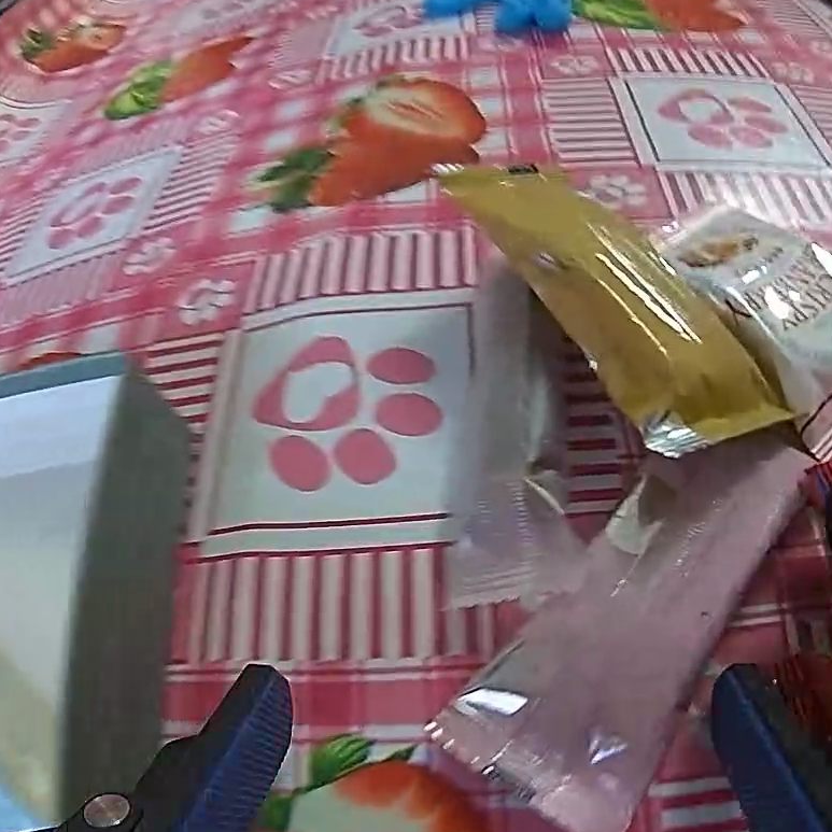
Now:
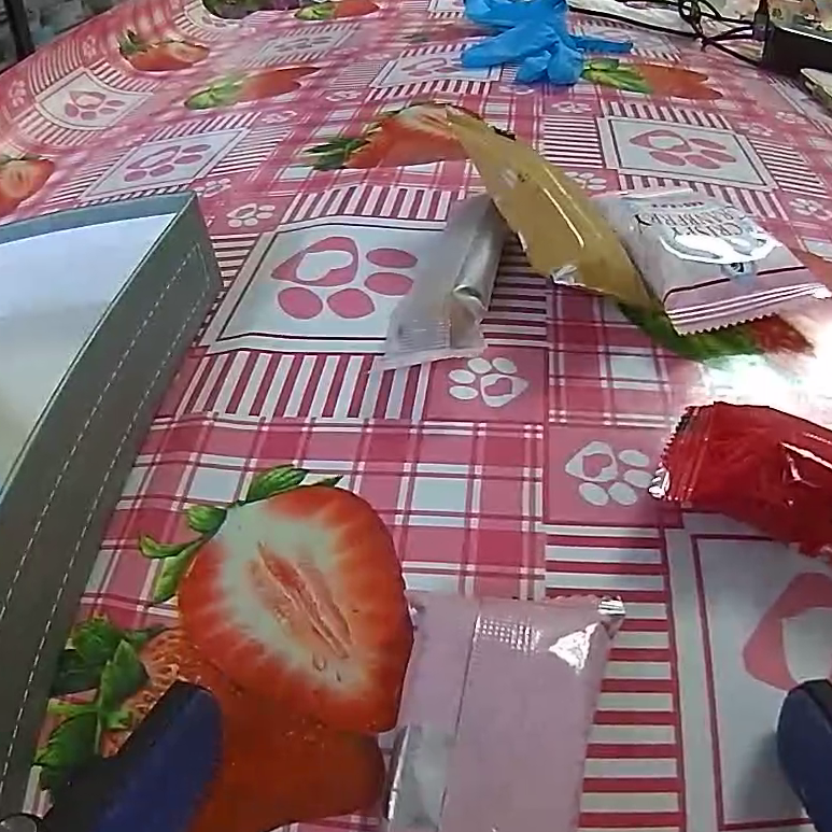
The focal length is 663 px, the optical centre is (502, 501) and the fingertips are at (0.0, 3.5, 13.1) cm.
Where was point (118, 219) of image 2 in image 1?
[53, 384]
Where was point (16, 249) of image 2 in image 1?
out of view
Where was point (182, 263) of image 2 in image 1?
[144, 445]
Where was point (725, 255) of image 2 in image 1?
out of view
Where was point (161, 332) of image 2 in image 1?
[146, 549]
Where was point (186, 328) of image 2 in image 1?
[171, 527]
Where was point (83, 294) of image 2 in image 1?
[36, 462]
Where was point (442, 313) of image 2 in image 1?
[518, 504]
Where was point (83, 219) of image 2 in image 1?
[11, 384]
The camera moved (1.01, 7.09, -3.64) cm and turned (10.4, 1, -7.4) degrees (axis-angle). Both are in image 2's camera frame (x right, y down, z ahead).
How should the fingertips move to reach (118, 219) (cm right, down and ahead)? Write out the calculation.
Same point in image 1: (53, 384)
Lens distortion: too large to triangulate
Depth by eye ≈ 16.8 cm
Right of the camera ≈ -12.0 cm
Down from the camera ≈ -8.8 cm
Offset = (right, down, depth) − fingertips = (-12.0, -8.8, 16.8) − (0.0, 3.5, 13.1) = (-12.0, -12.3, 3.7) cm
If I closed now, would that point be between the fingertips? no
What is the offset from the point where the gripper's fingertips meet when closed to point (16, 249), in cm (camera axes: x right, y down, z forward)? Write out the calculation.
Same point in image 1: out of view, so can't triangulate
Depth by eye ≈ 17.1 cm
Right of the camera ≈ -16.8 cm
Down from the camera ≈ -8.7 cm
Offset = (right, down, depth) − fingertips = (-16.8, -8.7, 17.1) − (0.0, 3.5, 13.1) = (-16.8, -12.2, 4.0) cm
If I closed now, would that point be between the fingertips? no
